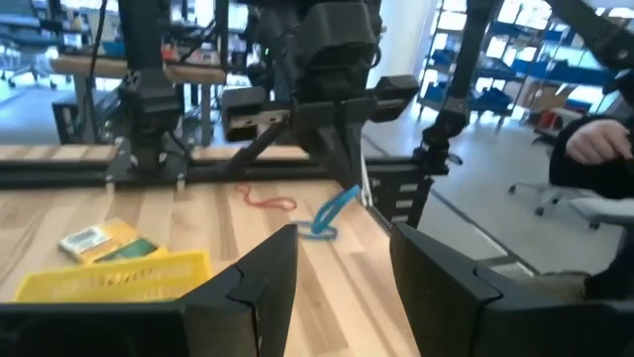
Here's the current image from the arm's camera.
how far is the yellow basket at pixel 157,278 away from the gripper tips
28.6 centimetres in a straight line.

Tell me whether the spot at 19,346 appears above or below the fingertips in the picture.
The spot at 19,346 appears below the fingertips in the picture.

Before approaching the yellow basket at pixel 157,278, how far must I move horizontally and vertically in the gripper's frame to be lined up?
It's 17.5 centimetres left and 14.6 centimetres down.

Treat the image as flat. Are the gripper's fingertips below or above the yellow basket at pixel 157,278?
The gripper's fingertips appear above the yellow basket at pixel 157,278 in the image.

